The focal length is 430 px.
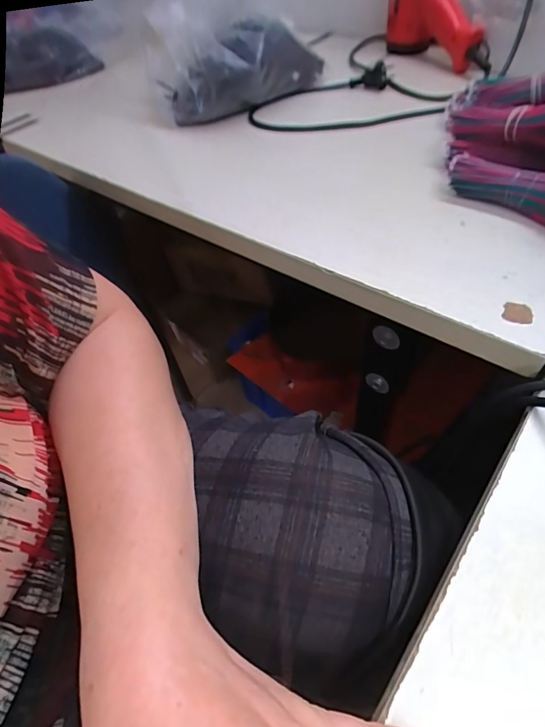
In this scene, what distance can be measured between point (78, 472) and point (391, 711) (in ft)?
0.626

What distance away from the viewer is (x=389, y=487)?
0.805 feet

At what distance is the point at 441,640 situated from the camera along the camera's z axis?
200mm

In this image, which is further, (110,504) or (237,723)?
(110,504)

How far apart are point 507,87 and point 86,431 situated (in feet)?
1.661

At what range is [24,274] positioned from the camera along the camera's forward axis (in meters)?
0.244

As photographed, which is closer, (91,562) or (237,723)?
(237,723)

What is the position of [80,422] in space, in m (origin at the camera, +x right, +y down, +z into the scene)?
(-0.114, 0.035, 0.253)

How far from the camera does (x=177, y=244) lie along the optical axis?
1.128 metres

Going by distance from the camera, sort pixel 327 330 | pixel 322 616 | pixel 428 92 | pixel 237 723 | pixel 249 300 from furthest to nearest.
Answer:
pixel 249 300 → pixel 327 330 → pixel 428 92 → pixel 322 616 → pixel 237 723

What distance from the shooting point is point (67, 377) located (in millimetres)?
278

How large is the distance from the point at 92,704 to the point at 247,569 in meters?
0.089

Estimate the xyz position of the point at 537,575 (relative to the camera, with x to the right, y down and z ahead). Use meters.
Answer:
(0.133, 0.107, 0.214)

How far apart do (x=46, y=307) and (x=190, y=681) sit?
0.211 m

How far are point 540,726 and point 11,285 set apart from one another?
1.085 ft

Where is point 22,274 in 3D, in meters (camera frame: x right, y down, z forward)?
(-0.143, -0.051, 0.244)

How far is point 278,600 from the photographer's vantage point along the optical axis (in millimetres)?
219

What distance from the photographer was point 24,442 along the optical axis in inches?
9.78

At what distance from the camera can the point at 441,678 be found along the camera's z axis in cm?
19.2

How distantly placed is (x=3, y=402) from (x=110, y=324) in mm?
81

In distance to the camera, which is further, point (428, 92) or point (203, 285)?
point (203, 285)

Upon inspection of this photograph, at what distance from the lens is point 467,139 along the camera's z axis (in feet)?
1.420

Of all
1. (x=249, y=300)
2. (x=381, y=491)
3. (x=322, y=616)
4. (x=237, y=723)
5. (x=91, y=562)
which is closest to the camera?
(x=237, y=723)
